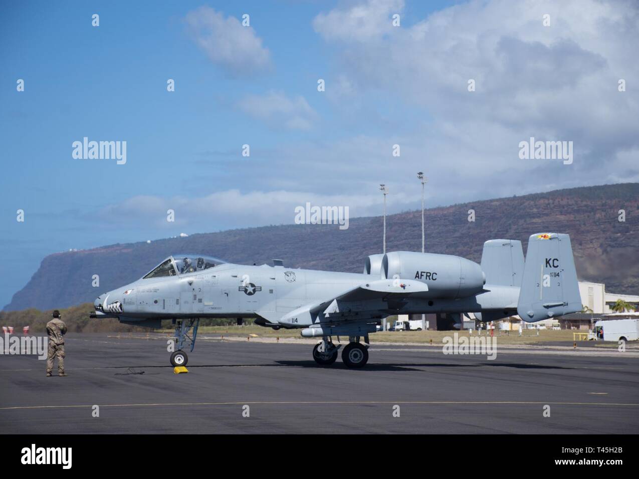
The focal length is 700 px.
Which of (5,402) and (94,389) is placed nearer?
(5,402)

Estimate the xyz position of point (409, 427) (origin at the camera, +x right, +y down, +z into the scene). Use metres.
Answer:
(1.42, 2.96, 11.02)

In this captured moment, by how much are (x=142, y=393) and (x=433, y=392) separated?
6.77m

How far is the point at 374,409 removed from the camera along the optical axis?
1325cm

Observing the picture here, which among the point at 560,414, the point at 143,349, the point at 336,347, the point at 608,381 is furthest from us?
the point at 143,349

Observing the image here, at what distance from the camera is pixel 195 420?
11.6 meters

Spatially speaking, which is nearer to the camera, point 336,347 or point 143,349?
point 336,347

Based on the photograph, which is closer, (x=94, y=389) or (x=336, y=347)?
(x=94, y=389)

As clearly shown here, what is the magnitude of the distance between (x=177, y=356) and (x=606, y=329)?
47135 millimetres

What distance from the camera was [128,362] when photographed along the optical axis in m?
28.0

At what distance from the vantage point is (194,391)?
16416 mm

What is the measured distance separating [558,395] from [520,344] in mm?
38060

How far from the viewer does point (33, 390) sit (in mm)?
16944

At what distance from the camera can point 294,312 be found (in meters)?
23.9

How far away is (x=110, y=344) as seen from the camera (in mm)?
48609

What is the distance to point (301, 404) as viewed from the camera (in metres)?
13.9

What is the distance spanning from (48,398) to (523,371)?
15.9 meters

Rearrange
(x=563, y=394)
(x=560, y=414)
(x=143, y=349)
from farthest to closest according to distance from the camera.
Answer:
(x=143, y=349) → (x=563, y=394) → (x=560, y=414)

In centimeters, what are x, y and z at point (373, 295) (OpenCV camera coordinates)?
(178, 186, 2324)

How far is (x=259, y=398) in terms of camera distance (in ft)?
49.1

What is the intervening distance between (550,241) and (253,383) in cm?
1331
